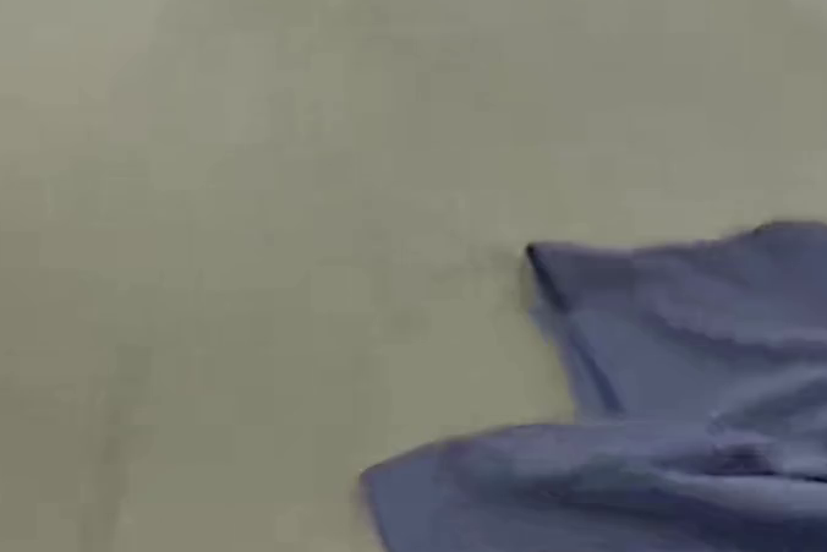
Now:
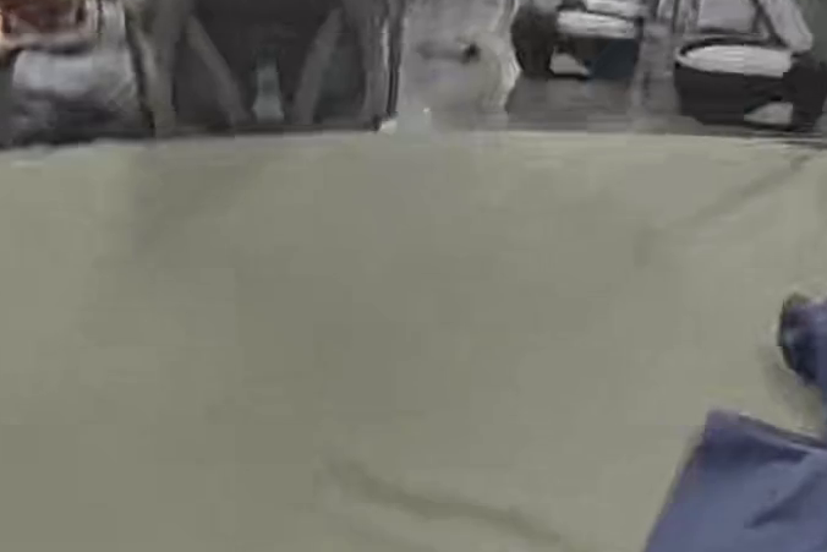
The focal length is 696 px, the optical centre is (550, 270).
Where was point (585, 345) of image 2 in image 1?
[760, 152]
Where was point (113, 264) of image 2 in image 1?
out of view
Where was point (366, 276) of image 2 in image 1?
[505, 28]
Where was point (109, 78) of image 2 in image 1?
out of view
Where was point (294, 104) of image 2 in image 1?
out of view
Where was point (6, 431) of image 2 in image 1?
[65, 181]
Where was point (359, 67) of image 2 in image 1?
out of view
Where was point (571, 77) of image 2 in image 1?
out of view
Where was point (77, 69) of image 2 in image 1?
out of view
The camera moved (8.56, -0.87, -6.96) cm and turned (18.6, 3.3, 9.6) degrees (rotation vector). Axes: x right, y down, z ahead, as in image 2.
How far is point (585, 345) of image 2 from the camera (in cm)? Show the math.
Same point in image 1: (760, 152)
Lens distortion: too large to triangulate
Estimated depth ~ 53.6 cm
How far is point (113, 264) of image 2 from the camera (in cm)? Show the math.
Same point in image 1: out of view, so can't triangulate
Estimated depth ~ 62.3 cm
